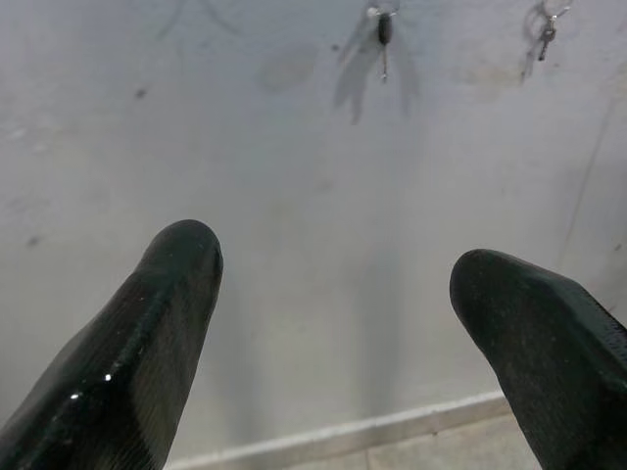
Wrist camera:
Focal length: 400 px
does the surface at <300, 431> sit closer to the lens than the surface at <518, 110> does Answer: no
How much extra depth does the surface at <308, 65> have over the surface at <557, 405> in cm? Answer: roughly 45.0 cm
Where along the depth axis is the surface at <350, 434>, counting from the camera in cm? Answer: roughly 91.6 cm
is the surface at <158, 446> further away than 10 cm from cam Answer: no
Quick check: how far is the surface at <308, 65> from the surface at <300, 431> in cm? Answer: roughly 75.9 cm
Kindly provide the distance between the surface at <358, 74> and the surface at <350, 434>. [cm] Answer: roughly 77.3 cm
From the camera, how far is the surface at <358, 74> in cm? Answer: roughly 53.9 cm
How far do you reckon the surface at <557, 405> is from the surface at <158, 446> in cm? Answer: roughly 6.9 cm
